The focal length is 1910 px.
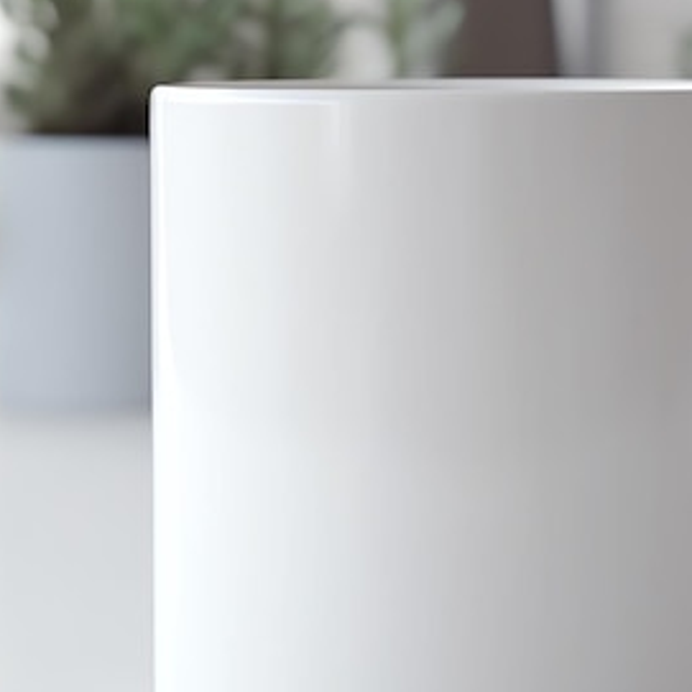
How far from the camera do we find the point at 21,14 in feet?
2.92

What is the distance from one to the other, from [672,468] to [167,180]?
11 centimetres

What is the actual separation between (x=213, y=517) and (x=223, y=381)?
0.02 metres

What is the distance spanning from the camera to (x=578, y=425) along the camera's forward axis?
324mm

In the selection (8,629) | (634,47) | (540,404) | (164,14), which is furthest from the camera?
(634,47)

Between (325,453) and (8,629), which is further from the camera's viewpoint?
(8,629)

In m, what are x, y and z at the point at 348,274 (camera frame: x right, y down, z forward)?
(0.00, -0.01, 0.33)

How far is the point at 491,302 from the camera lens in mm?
321

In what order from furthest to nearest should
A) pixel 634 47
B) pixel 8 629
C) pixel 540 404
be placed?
1. pixel 634 47
2. pixel 8 629
3. pixel 540 404

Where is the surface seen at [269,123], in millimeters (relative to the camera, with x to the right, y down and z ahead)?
(-13, -38, 331)

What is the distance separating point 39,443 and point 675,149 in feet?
1.74

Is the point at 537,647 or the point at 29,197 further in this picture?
the point at 29,197

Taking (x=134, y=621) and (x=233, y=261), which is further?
(x=134, y=621)

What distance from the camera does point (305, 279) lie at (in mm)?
330

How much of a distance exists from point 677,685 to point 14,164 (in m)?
0.61

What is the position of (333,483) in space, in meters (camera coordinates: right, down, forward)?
(0.00, 0.02, 0.33)

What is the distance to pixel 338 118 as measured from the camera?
0.32 m

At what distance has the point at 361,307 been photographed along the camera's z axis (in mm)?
326

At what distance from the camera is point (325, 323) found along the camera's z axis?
33 centimetres

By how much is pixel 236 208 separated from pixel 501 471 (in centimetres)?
7

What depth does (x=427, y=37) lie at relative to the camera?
88cm

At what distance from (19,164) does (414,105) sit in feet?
1.93

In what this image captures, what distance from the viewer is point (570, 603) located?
0.33 m
